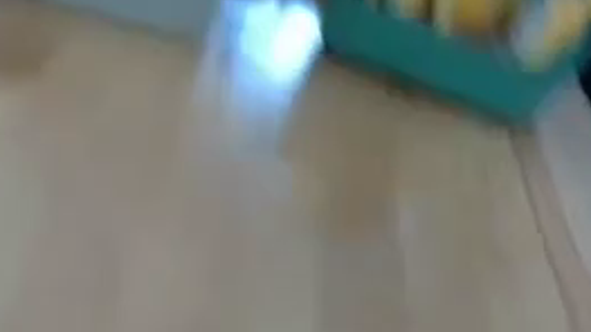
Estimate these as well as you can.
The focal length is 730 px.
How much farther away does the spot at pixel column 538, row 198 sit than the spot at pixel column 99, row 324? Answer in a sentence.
The additional distance from the camera to the spot at pixel column 538, row 198, beyond the spot at pixel column 99, row 324, is 20.7 cm.
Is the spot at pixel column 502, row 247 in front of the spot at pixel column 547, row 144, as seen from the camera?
Yes.
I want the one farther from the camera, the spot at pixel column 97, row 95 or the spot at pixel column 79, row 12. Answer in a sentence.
Measured from the camera, the farther of the spot at pixel column 97, row 95 and the spot at pixel column 79, row 12 is the spot at pixel column 79, row 12.
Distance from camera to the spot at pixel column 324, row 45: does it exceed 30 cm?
Yes.
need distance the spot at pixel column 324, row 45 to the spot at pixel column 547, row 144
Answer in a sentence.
The vector from the spot at pixel column 324, row 45 to the spot at pixel column 547, row 144 has a length of 18.7 cm.
